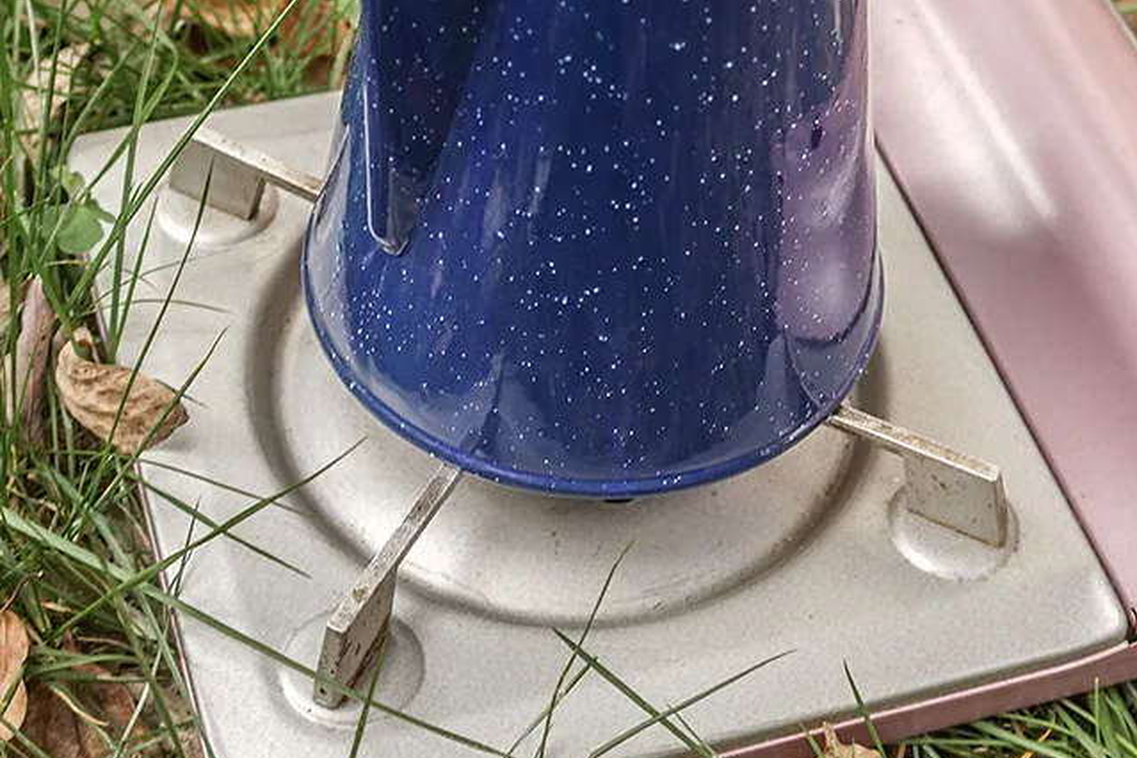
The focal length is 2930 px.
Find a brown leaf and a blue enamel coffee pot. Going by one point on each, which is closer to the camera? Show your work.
Brown leaf: at (116, 399), depth ≈ 82.4 cm
Blue enamel coffee pot: at (618, 40), depth ≈ 67.3 cm
Compare the depths: 67.3 < 82.4
Closer to the camera: blue enamel coffee pot
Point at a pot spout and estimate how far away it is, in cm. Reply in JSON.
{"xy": [411, 47], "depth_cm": 67.5}
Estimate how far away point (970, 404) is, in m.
0.852
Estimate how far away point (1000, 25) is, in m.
0.927
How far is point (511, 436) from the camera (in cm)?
74.3
